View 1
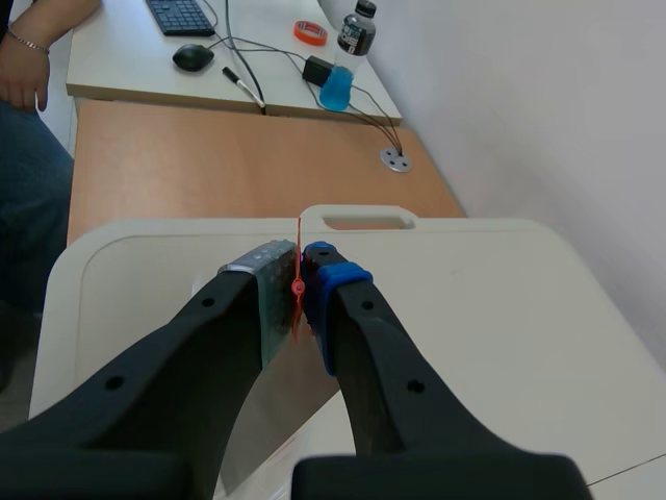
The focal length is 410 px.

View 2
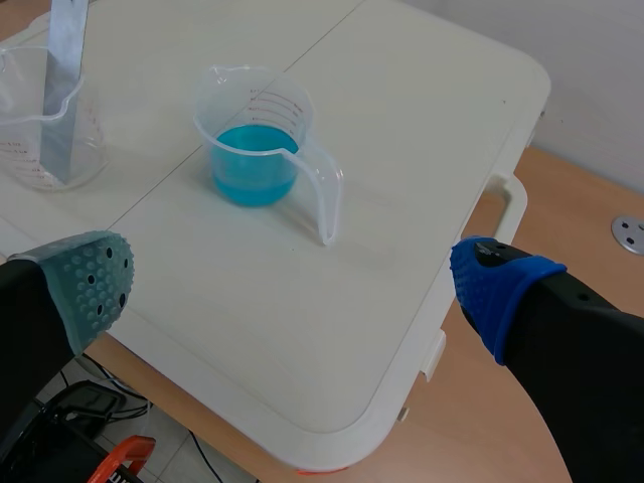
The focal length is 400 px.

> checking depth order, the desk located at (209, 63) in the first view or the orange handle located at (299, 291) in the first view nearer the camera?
the orange handle
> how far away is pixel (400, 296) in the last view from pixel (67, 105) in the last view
30.0 centimetres
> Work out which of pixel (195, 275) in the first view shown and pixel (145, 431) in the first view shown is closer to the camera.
pixel (145, 431) in the first view shown
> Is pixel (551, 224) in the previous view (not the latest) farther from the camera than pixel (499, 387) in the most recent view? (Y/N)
Y
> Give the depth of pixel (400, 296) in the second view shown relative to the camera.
32.9 centimetres
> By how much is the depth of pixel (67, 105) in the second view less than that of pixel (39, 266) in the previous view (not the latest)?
58.9 centimetres
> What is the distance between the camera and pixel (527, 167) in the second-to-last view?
69.3 centimetres
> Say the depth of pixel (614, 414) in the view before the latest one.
36.0 centimetres
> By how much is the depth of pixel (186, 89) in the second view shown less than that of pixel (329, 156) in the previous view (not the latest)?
39.7 centimetres
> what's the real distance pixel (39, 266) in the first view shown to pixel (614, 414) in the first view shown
105.4 centimetres
